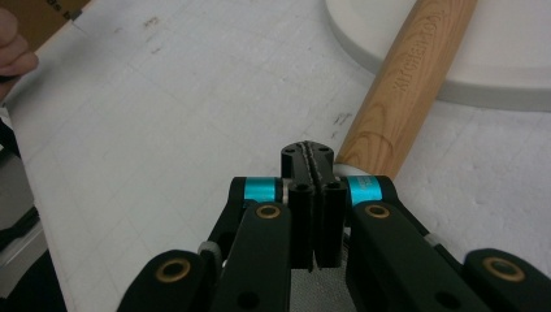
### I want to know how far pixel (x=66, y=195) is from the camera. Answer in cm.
approx. 19 cm

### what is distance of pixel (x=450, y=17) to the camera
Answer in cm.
approx. 11 cm

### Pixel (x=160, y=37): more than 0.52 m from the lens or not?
no

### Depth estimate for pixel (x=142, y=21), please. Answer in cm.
approx. 29 cm

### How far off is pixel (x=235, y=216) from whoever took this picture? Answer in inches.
approx. 3 in

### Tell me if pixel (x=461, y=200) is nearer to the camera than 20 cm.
yes

